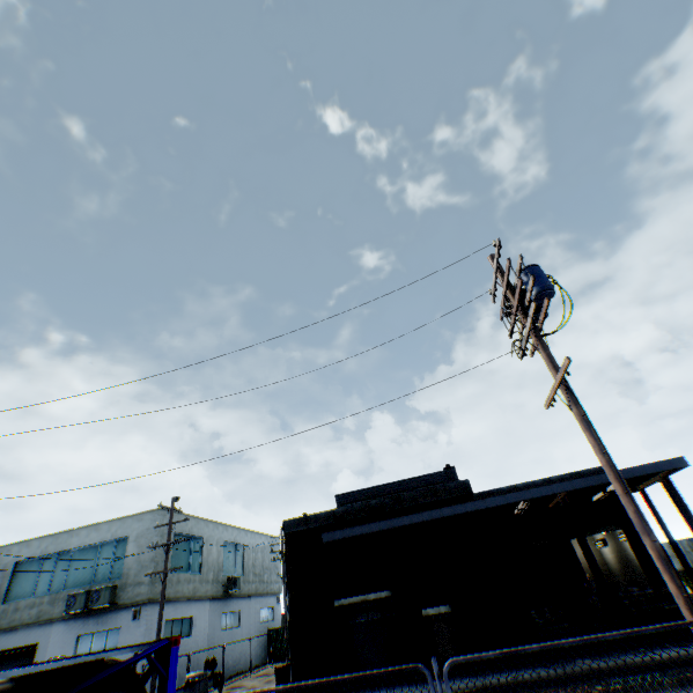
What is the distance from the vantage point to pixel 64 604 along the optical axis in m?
23.0

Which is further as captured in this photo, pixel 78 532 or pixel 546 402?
pixel 78 532

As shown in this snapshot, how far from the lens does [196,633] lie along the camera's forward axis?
982 inches

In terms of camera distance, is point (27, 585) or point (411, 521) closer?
point (411, 521)

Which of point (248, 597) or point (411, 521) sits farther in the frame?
point (248, 597)

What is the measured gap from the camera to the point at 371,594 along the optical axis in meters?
17.2

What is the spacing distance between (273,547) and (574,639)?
38875 millimetres

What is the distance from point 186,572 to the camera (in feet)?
84.3

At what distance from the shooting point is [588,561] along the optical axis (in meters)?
16.3

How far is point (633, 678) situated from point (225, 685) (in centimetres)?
2389

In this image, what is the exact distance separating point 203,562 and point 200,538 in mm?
1631

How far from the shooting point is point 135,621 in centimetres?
2151

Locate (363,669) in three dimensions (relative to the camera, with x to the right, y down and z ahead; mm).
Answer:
(757, 14053, 16348)

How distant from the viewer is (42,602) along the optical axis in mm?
23385

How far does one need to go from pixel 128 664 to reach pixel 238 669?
101 feet

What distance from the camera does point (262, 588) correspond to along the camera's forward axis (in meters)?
34.2

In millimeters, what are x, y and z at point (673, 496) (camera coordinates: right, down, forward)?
(14469, 6654, 16538)

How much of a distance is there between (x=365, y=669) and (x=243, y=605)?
18.9 meters

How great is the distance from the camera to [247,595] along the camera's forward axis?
3158cm

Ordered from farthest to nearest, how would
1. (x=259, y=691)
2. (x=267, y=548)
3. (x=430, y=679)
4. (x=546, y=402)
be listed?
1. (x=267, y=548)
2. (x=546, y=402)
3. (x=259, y=691)
4. (x=430, y=679)

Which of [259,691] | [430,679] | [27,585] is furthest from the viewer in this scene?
[27,585]

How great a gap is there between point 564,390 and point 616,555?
73.1 ft

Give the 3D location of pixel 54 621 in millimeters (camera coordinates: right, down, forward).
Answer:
(-17729, 16758, 22716)
